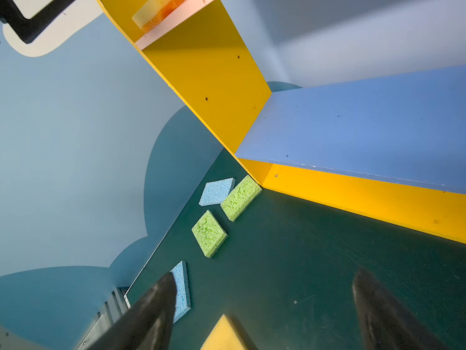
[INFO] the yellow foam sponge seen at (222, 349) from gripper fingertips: 404 mm
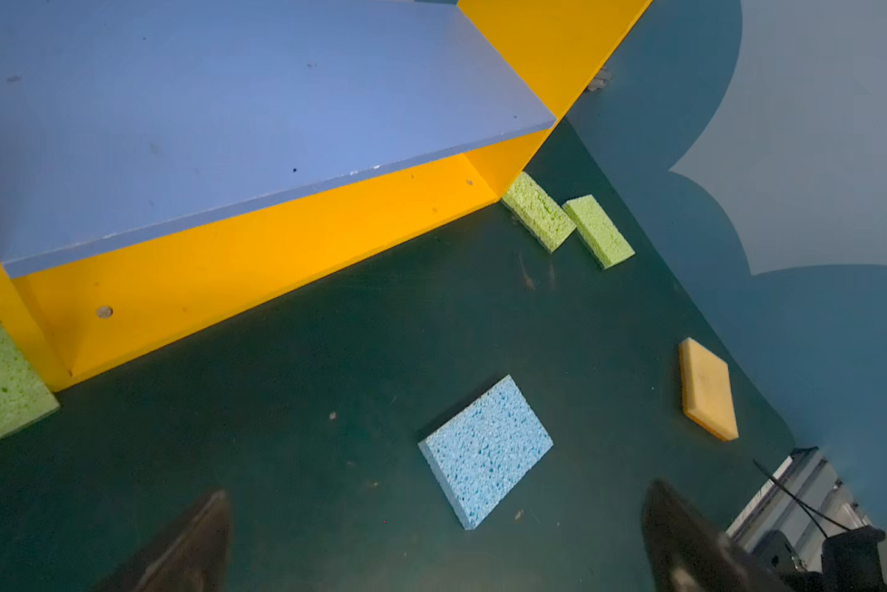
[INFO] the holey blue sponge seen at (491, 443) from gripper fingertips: 302 mm
